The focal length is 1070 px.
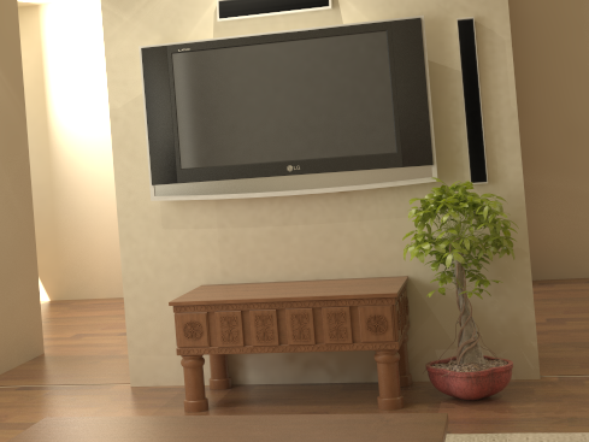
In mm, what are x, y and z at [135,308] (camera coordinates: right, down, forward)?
(-798, 440, 5364)

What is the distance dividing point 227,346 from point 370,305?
66 cm

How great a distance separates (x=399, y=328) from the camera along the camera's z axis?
182 inches

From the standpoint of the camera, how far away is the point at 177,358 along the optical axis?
5344mm

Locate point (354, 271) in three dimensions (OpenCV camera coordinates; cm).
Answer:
(28, 24, 514)

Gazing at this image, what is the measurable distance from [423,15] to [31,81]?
4767mm

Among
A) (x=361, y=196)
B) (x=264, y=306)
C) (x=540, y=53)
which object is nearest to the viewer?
(x=264, y=306)

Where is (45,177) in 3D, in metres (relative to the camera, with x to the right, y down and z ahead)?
(-2.10, -0.36, 8.87)

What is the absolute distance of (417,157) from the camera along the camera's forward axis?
194 inches

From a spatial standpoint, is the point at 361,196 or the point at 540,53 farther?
the point at 540,53

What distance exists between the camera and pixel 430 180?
4927mm

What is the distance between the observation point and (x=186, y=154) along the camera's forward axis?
513cm

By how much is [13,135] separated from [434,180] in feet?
8.72

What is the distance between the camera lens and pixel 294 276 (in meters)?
5.20

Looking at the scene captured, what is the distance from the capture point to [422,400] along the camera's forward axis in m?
4.77

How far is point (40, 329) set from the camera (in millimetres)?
6465

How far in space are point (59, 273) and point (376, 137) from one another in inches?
184

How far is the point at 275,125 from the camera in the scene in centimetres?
503

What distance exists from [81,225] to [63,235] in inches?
7.2

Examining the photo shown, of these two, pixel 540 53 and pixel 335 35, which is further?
pixel 540 53

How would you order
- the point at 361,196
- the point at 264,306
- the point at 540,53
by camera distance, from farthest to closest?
the point at 540,53
the point at 361,196
the point at 264,306

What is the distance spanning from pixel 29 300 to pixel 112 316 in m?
1.53

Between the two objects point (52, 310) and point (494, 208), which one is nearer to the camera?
point (494, 208)
